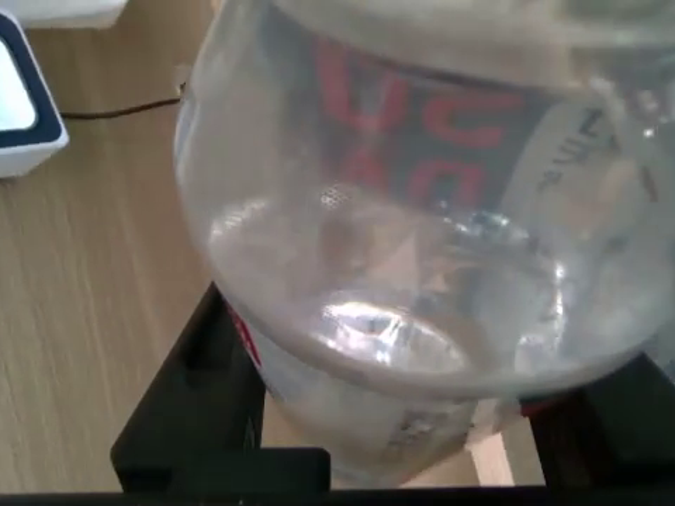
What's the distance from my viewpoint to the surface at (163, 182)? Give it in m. 0.467 m
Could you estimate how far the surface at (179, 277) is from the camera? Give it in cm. 46.1 cm
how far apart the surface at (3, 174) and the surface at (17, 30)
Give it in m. 0.098 m
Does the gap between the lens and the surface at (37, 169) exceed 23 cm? yes
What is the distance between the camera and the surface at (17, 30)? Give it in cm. 30.4 cm
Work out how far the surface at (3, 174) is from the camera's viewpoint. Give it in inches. 12.7 in
